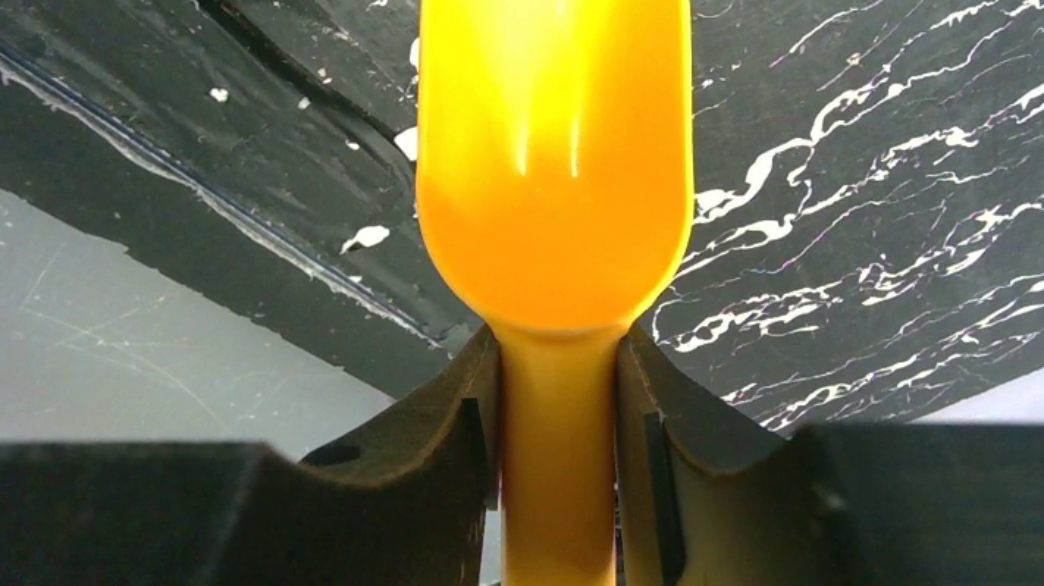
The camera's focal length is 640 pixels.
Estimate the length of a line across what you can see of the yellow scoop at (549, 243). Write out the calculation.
Real span ≈ 5.4 cm
Opposite edges: (426, 243), (684, 243)
Apparent span = 684 − 426 = 258 px
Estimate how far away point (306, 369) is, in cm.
36.5
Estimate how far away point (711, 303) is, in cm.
38.7
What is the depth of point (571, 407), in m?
0.121
